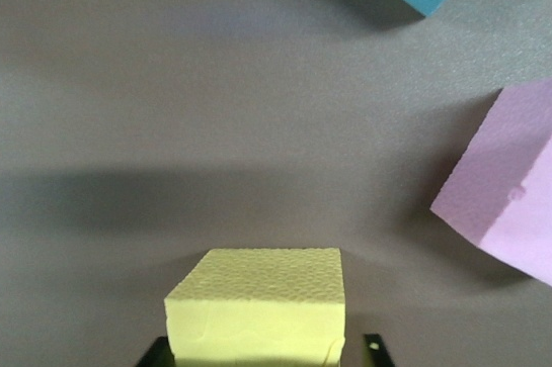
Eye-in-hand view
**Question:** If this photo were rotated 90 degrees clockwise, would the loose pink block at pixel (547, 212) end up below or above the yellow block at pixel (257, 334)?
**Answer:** below

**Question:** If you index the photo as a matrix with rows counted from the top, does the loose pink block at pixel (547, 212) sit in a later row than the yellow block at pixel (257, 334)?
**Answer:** no

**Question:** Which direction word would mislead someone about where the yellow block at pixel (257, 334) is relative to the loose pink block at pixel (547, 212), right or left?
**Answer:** right

